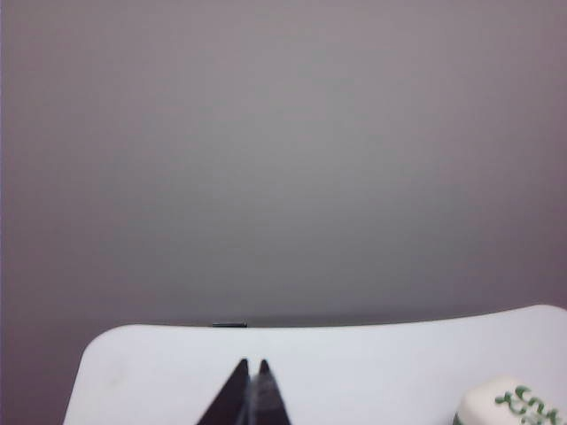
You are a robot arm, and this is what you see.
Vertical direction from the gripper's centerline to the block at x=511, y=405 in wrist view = down
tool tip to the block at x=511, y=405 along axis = 6.9 in
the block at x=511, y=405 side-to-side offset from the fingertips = 8.2 in right
